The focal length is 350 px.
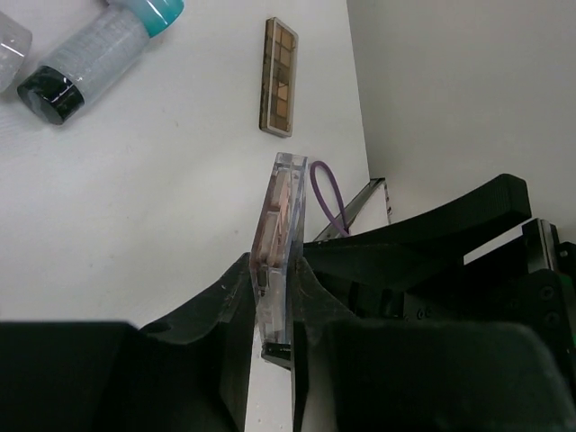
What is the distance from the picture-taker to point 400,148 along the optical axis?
2.342 ft

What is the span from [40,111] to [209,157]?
5.99 inches

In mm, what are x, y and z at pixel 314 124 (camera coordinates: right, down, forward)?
(43, -138, 500)

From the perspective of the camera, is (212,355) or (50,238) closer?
(212,355)

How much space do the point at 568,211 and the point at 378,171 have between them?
13.48 inches

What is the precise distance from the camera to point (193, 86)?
322 mm

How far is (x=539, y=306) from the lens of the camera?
0.424 feet

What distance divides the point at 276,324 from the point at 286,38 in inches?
14.87

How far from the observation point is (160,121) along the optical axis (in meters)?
0.297

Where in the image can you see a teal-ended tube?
(149, 9)

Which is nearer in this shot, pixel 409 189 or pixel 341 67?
pixel 341 67

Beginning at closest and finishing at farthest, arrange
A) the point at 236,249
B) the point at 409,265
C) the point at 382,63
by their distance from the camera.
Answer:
1. the point at 409,265
2. the point at 236,249
3. the point at 382,63

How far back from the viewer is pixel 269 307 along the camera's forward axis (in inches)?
5.44

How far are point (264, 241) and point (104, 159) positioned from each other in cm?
19.5

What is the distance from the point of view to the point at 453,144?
65.4 centimetres

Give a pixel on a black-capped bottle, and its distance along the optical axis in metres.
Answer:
[81, 63], 0.213 metres

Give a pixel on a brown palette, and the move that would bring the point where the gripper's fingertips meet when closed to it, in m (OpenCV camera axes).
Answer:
(284, 198), offset (0.006, -0.026, -0.018)

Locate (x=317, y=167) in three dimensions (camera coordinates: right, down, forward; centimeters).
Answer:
(4.8, -7.9, 51.6)

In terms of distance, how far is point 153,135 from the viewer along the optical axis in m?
0.292

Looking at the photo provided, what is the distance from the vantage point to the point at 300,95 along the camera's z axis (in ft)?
1.530
